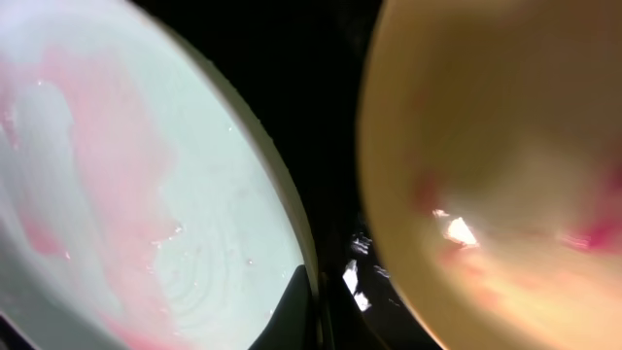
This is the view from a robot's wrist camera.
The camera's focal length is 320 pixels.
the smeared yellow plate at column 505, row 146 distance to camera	9cm
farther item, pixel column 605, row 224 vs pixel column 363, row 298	pixel column 363, row 298
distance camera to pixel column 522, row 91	9cm
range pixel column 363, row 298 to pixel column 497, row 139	8cm
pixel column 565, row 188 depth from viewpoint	9cm
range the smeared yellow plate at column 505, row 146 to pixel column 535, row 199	2cm
